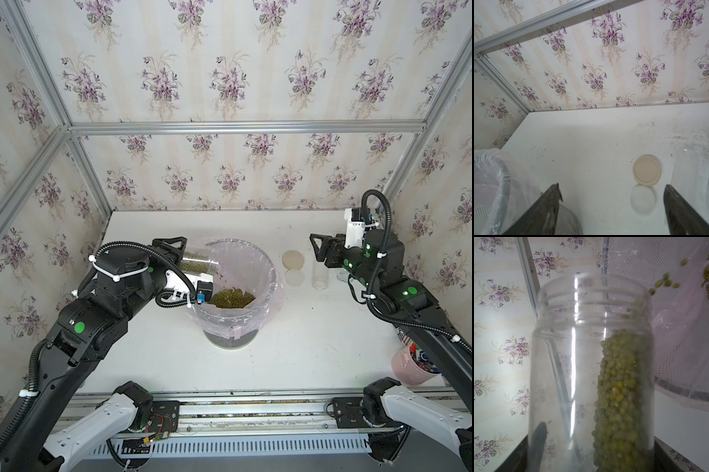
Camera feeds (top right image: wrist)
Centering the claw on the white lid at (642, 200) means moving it 3.3 inches to the right and 10.2 inches down.
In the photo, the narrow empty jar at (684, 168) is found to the right of the gripper.
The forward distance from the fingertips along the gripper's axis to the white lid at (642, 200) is 6.4 inches.
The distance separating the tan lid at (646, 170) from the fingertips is 13.2 inches.
